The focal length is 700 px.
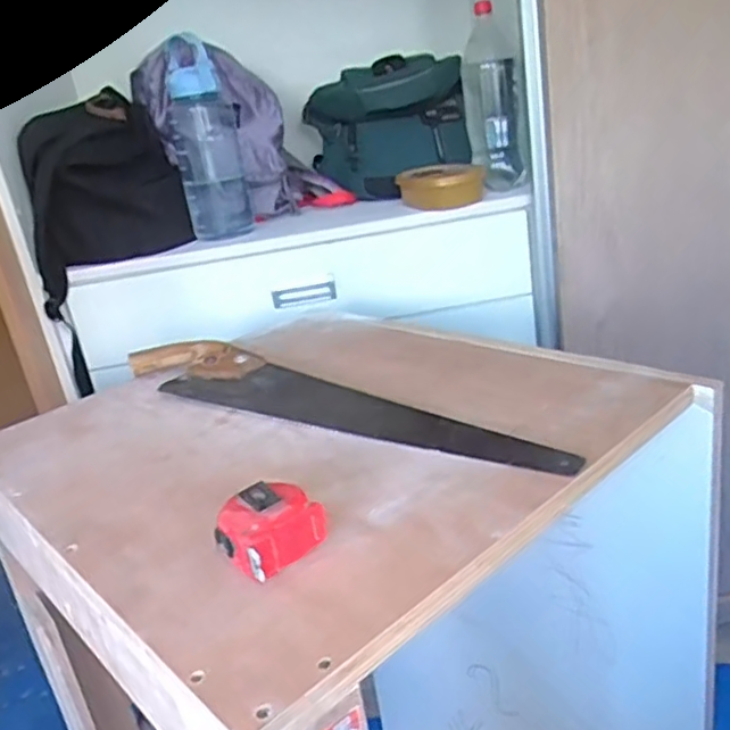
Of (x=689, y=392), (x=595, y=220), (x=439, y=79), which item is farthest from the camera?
(x=439, y=79)

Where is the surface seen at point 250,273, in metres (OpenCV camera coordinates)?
(-0.188, -0.151, 1.155)

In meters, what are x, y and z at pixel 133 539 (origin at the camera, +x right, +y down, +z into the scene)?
(-0.172, 0.129, 0.521)

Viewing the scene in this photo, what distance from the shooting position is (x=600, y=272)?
1175mm

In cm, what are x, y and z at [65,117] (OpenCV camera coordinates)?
(-48.4, -40.0, 113.5)

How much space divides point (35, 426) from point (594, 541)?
61.8 cm

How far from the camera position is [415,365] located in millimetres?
762

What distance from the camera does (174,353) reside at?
2.758 ft

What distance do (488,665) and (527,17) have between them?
3.059 ft

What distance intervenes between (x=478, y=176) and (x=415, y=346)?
1.515 feet

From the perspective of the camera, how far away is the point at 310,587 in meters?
0.447

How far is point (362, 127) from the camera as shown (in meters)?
1.281

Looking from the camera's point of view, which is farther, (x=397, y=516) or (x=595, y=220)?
(x=595, y=220)

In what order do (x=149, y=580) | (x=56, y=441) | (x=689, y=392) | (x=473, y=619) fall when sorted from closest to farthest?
1. (x=149, y=580)
2. (x=689, y=392)
3. (x=56, y=441)
4. (x=473, y=619)

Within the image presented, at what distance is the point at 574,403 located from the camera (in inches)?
24.67

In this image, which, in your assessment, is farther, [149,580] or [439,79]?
[439,79]

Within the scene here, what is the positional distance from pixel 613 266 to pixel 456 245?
0.266 meters

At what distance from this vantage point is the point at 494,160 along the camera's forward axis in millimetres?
1212

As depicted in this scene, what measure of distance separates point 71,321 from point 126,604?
2.617 feet

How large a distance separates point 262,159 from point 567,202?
53.8 centimetres

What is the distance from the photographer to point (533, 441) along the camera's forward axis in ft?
1.891

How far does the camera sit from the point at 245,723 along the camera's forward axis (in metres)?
0.354

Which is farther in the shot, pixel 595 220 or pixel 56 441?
pixel 595 220
